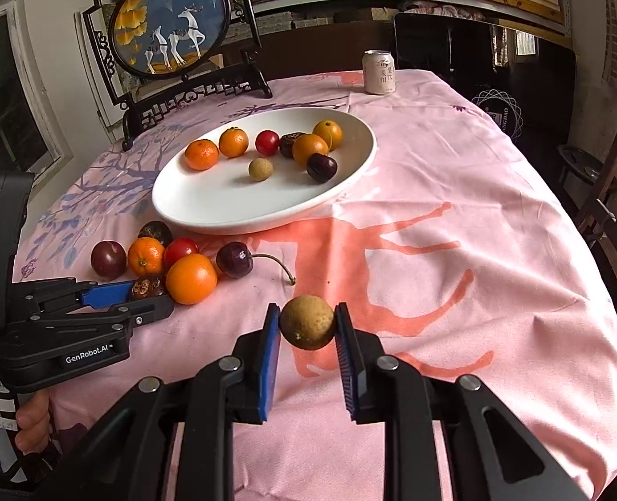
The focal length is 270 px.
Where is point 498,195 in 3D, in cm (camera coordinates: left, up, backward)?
(-18.4, 5.2, -21.5)

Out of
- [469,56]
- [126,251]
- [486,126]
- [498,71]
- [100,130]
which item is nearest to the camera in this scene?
[126,251]

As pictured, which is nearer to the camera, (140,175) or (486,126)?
(486,126)

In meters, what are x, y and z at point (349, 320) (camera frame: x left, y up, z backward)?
(-0.016, -0.027, -0.104)

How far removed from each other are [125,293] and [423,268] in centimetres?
23.7

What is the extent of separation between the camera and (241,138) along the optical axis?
325 millimetres

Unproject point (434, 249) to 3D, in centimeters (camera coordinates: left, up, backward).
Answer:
(-9.6, 0.0, -19.4)

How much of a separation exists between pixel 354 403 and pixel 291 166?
27.2 centimetres

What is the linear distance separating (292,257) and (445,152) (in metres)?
0.22

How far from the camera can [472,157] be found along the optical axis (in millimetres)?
263

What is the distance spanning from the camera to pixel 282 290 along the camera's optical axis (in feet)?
0.65

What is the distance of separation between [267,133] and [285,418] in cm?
30.0

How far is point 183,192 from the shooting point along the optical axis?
0.969 ft

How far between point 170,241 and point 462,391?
26.3 cm

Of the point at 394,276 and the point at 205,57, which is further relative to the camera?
the point at 205,57

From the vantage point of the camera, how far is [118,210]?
0.32 m

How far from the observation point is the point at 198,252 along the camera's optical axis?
22.2 centimetres

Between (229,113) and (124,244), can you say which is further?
(229,113)

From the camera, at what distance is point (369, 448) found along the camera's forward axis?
4.33 inches

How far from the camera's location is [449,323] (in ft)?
0.50

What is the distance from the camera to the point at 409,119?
35.6 cm

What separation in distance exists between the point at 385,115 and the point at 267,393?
16.18 inches

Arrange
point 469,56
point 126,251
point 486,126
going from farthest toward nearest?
point 469,56 → point 486,126 → point 126,251
